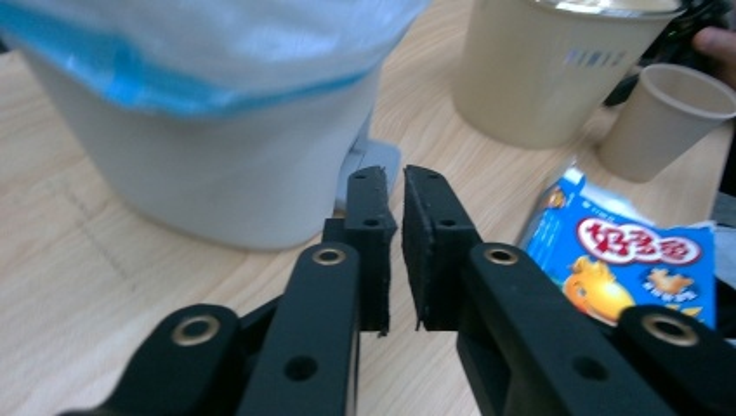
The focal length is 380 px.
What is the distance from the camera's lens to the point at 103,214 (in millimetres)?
263

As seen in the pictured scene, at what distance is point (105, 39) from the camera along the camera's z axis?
0.119 meters

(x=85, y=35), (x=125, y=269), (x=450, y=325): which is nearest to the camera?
(x=450, y=325)

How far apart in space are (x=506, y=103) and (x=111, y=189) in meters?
0.330

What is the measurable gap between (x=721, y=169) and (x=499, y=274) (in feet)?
1.516

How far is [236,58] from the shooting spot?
0.120 m

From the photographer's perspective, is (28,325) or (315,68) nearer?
(315,68)

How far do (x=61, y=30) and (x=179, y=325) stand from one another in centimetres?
11.8

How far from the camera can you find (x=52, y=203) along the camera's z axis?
0.867 ft

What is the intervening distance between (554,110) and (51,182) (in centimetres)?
40.8

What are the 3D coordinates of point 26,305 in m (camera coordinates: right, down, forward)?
(-0.197, 0.057, 0.217)

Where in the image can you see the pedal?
(370, 160)

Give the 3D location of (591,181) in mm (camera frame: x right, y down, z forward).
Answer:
(207, -24, 344)

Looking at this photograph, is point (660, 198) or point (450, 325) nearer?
point (450, 325)

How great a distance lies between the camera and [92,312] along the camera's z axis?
0.717ft

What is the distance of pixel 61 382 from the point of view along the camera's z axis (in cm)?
19.4

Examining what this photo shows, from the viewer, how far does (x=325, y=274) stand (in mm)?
73

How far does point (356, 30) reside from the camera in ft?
0.478
